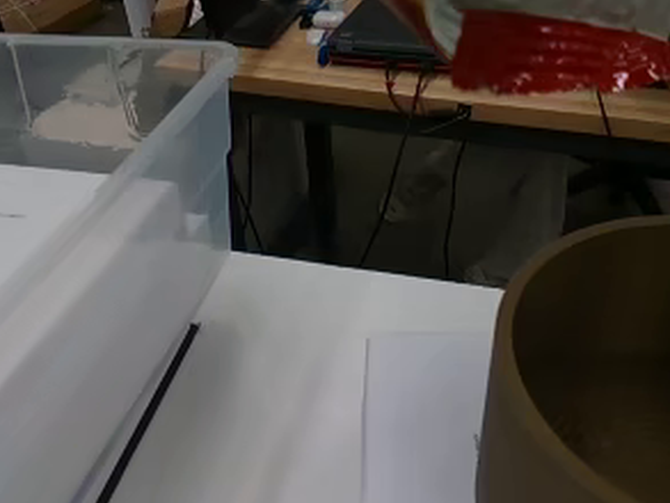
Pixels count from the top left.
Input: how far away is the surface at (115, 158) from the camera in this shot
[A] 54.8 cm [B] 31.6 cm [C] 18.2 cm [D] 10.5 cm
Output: [A] 54.8 cm
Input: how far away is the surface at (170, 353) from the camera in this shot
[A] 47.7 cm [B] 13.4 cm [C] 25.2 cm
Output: [A] 47.7 cm
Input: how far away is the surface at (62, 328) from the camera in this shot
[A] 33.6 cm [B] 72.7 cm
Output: [A] 33.6 cm
